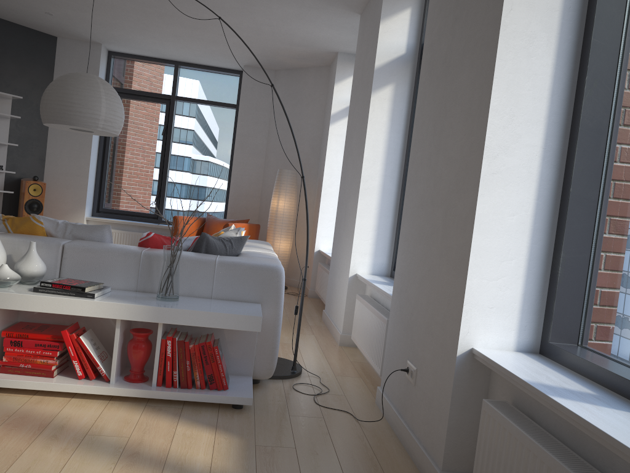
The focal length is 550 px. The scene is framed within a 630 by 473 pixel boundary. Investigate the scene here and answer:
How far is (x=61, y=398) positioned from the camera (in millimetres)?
2673

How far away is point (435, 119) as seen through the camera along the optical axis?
8.88 feet

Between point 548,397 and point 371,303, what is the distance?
2.26 meters

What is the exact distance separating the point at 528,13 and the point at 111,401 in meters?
2.56

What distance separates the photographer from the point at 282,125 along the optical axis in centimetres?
771

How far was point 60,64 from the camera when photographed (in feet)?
24.5

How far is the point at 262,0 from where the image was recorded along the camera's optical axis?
17.1 ft

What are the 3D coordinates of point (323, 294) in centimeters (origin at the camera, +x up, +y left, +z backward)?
(-62, -9, -591)

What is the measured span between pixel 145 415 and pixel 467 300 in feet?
5.23

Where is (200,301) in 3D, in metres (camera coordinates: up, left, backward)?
(-0.35, 0.62, -2.96)

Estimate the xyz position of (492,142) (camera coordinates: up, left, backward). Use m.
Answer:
(0.36, -0.68, -2.10)

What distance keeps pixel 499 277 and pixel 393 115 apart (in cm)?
251

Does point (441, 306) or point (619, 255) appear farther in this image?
point (441, 306)

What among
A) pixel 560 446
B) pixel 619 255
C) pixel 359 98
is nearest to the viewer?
pixel 560 446

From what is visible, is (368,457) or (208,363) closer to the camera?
(368,457)

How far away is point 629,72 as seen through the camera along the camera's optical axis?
2.02 meters

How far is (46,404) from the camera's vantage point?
2579 mm

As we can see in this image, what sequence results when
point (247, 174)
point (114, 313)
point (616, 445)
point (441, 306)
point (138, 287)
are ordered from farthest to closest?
1. point (247, 174)
2. point (138, 287)
3. point (114, 313)
4. point (441, 306)
5. point (616, 445)

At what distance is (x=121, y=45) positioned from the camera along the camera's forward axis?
7475 millimetres

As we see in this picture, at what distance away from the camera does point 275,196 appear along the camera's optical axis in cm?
704

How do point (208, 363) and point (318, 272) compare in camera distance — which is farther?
point (318, 272)

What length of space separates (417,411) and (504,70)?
4.97 feet

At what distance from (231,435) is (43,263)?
135 centimetres
